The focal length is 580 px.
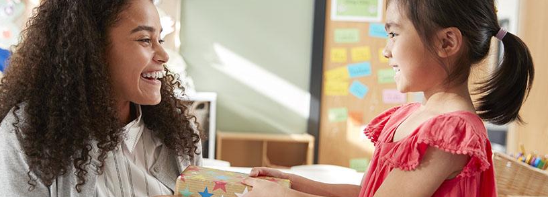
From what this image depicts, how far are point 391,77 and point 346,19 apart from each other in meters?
0.47

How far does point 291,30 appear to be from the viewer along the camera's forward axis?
370 centimetres

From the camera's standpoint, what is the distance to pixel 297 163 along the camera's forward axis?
3849 mm

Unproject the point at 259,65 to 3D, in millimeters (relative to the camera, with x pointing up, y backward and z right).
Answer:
(209, -3703, -92)

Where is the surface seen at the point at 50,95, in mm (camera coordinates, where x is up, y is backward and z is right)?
(5, -1157, -449)

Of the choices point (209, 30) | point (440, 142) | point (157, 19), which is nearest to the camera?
point (440, 142)

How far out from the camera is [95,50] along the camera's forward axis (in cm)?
119

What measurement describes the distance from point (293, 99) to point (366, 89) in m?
0.47

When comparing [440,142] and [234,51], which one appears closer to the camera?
[440,142]

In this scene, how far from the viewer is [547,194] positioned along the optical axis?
2.18 meters

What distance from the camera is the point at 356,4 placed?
3665 mm

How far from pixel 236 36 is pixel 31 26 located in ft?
8.03

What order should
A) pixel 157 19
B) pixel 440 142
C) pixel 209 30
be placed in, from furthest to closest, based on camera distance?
1. pixel 209 30
2. pixel 157 19
3. pixel 440 142

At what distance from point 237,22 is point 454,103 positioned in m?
2.62

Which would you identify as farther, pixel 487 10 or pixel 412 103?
pixel 412 103

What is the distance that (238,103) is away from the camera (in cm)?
373

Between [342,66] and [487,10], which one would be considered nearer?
[487,10]

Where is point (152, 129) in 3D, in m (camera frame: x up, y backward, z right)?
(-0.07, -1.40, -0.29)

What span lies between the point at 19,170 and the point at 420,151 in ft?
2.50

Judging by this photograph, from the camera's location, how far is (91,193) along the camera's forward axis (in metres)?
1.16

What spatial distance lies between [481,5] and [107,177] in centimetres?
83

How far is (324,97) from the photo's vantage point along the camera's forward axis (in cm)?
375

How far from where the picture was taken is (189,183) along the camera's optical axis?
3.54 ft
